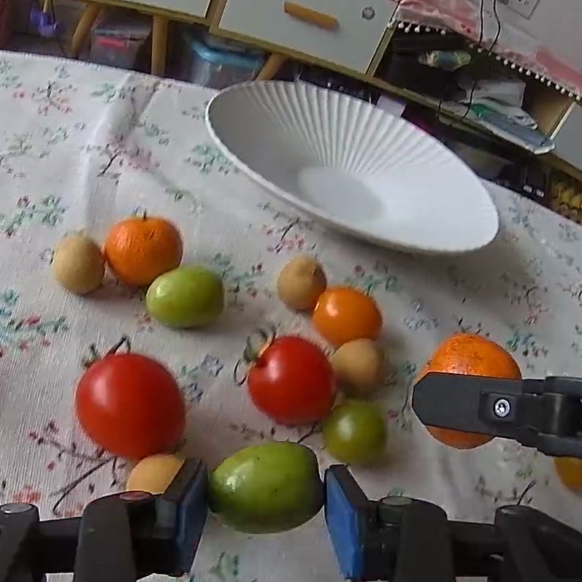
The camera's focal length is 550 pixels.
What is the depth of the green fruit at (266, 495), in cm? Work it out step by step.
Actual size ≈ 2.2 cm
Opposite edges: (255, 446), (274, 532)
Apparent size = √((274 − 255)² + (532 − 446)²) = 88 px
Distance = focal length × actual size / apparent size = 550 × 2.2 / 88 = 13.8 cm
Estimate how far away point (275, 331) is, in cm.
27.0
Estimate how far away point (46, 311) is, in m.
0.23
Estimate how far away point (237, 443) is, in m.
0.22
